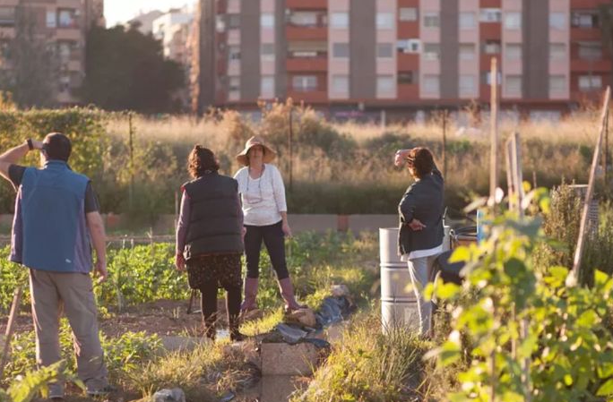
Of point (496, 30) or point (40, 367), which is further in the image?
point (496, 30)

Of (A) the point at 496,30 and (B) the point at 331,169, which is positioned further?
(A) the point at 496,30

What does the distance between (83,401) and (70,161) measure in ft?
58.6

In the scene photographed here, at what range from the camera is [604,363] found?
5395mm

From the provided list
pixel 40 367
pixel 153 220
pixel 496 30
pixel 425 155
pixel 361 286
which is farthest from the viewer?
pixel 496 30

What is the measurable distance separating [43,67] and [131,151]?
45.4m

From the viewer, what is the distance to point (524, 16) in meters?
79.9

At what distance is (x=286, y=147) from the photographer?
109ft

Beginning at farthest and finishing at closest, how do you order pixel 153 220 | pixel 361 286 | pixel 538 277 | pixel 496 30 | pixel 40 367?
pixel 496 30 > pixel 153 220 > pixel 361 286 > pixel 40 367 > pixel 538 277

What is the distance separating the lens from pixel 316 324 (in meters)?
12.8

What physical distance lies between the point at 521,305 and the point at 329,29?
74740mm

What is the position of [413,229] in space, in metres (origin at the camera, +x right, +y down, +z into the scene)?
(0.91, 0.24, 10.86)

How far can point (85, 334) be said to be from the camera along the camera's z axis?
9114 mm

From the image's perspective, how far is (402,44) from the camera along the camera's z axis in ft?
259

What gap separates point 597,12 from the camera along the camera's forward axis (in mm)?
80254

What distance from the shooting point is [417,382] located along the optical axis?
9189 millimetres

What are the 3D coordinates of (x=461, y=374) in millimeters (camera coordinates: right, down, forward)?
(605, 681, 5019)

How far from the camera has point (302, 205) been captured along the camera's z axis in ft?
87.0

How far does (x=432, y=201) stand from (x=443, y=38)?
69568mm

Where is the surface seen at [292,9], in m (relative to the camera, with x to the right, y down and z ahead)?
(-0.86, -11.89, 79.68)

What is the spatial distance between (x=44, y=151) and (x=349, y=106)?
70510mm

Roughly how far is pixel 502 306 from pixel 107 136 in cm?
2548

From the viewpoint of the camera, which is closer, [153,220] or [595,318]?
[595,318]
